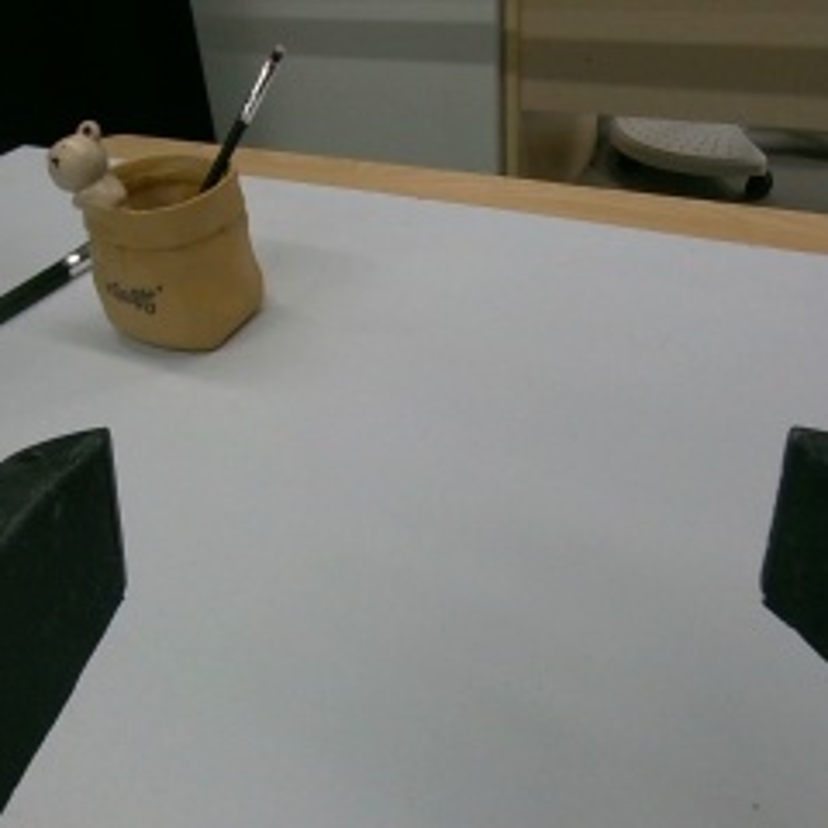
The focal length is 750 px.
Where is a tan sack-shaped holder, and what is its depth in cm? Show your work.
Position in the image: (174, 267)
Opposite edges: (93, 274), (247, 237)
Span in pixels = sqrt((247 - 93)^2 + (274 - 237)^2) = 158 px
Actual span ≈ 7.8 cm
Distance from the camera = focal length * actual span / span in pixels = 750 * 7.8 / 158 = 37.0 cm
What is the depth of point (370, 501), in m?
0.28
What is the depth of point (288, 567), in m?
0.26
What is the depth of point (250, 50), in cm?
160.2
